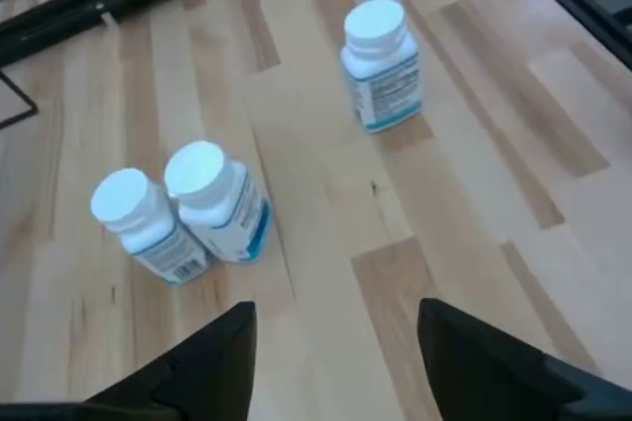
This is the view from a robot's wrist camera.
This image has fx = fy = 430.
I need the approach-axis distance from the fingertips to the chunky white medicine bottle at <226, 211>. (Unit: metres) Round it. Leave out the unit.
0.16
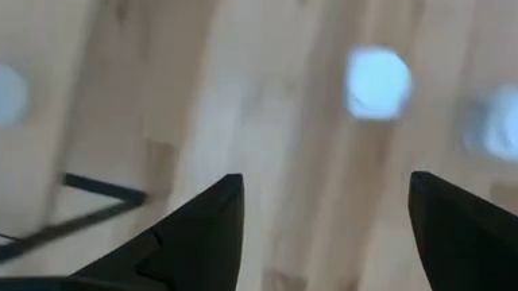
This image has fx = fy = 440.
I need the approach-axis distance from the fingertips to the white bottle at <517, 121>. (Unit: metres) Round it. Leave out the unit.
0.17
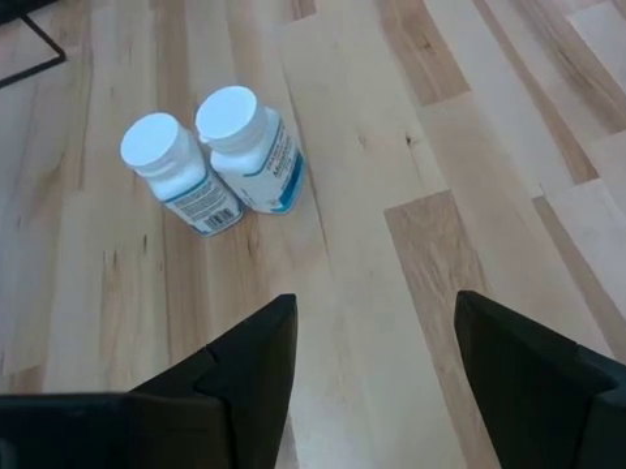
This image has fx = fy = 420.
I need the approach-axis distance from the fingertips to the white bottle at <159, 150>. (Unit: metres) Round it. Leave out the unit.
0.15
